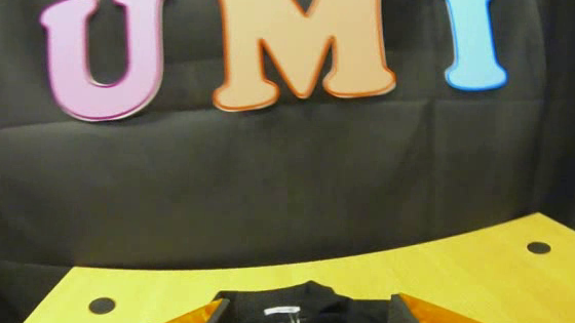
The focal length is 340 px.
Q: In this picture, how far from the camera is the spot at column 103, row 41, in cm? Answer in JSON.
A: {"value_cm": 50.5}
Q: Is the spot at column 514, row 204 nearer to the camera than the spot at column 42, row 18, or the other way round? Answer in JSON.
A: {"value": "spot at column 42, row 18"}
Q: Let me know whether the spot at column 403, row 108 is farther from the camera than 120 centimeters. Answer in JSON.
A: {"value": false}
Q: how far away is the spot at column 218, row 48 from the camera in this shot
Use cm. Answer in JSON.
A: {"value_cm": 52.0}
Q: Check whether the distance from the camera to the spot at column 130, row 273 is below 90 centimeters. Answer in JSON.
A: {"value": true}
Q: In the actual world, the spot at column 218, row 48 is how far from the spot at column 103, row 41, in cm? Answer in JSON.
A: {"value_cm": 23.4}
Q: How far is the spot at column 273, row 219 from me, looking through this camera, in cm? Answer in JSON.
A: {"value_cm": 60.1}
